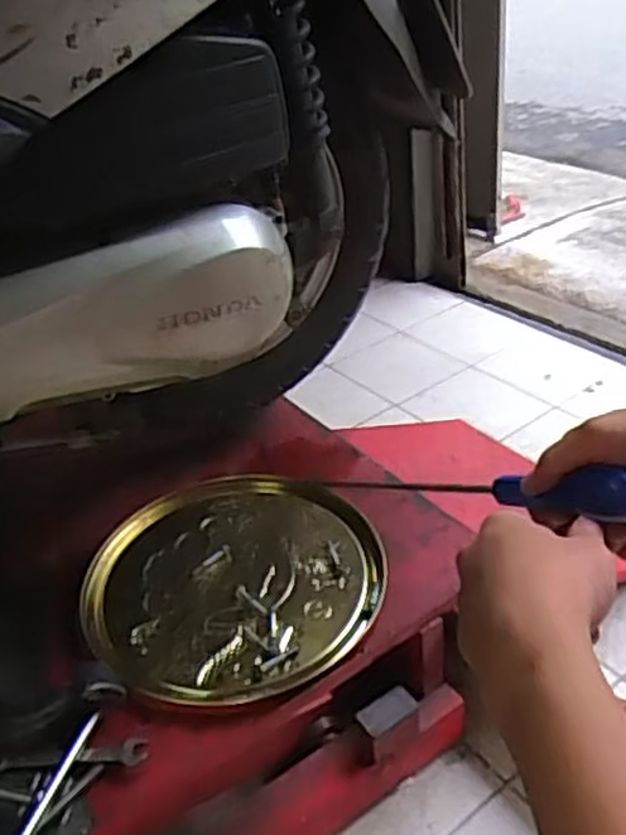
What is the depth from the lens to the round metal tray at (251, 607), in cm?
72.6
